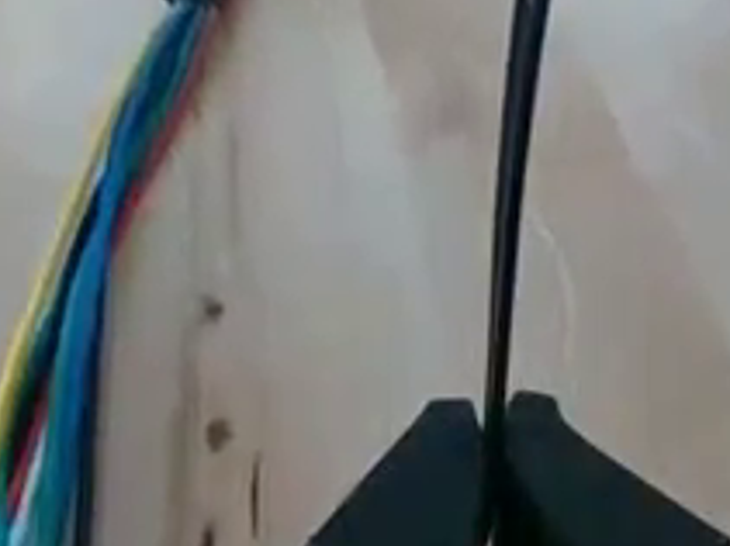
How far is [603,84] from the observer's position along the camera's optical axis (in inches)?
9.70

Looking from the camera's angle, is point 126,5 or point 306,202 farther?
point 126,5

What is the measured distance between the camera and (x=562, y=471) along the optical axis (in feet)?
0.29

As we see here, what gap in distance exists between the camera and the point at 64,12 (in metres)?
0.27

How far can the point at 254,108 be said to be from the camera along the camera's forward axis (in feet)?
0.79

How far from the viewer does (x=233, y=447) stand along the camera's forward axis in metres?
0.17

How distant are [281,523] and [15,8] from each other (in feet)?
0.53

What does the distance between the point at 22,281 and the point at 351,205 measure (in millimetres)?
63

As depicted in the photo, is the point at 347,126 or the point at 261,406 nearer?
the point at 261,406

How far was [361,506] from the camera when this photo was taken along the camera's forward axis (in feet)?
0.27

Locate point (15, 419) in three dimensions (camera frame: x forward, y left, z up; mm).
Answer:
(173, 54, -23)

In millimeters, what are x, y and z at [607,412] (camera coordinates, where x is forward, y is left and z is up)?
(180, -39, -22)

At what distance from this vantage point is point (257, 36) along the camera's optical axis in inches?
10.28

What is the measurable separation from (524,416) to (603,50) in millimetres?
172

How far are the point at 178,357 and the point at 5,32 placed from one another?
0.12m

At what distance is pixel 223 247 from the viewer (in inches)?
8.20

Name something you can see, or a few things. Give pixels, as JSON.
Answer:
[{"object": "cables", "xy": [84, 319]}, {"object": "ziptie", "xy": [517, 112]}]

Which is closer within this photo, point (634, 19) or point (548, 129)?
point (548, 129)
